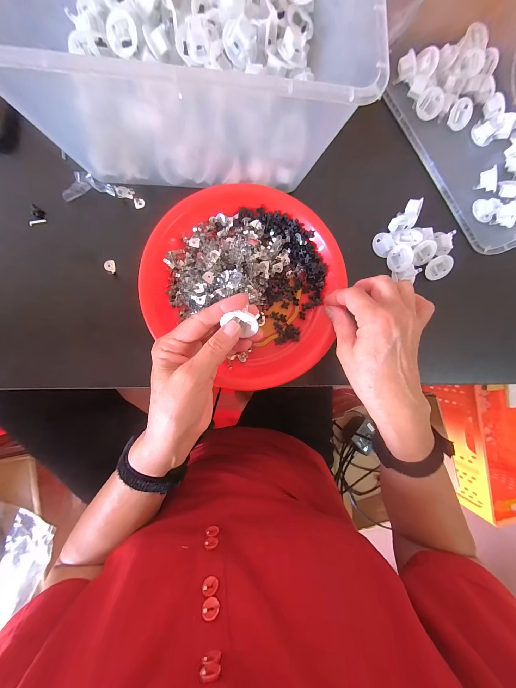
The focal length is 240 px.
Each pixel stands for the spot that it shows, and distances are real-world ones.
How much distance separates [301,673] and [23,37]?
61.3 cm

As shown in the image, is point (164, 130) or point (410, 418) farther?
point (164, 130)

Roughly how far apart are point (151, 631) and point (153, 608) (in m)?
0.012

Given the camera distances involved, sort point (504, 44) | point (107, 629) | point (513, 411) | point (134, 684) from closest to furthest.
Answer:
1. point (134, 684)
2. point (107, 629)
3. point (504, 44)
4. point (513, 411)

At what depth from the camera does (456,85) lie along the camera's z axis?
1.078 feet

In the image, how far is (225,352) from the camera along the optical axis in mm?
205

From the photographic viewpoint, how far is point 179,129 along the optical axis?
26.0 cm

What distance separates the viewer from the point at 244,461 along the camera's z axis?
0.336 m

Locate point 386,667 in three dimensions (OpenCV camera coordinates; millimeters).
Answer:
(80, 201, 152)

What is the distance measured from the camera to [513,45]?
0.314 meters

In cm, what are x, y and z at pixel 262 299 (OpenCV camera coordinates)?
(0.5, -5.3, 29.2)

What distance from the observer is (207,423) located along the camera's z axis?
232 mm

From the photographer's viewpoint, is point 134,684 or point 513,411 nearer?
point 134,684

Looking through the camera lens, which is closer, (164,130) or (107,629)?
(107,629)

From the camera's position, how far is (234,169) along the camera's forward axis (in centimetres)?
28.8

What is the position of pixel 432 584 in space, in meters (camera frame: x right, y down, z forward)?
(0.147, 0.202, 0.205)

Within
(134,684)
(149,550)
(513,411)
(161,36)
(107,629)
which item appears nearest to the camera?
(134,684)

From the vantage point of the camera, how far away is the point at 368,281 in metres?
0.245

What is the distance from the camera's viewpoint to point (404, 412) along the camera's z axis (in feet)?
0.683

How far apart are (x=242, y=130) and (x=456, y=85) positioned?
31.0 centimetres

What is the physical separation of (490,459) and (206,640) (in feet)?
5.145

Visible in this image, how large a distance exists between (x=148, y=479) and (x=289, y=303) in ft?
0.775

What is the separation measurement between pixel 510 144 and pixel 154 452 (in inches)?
23.77
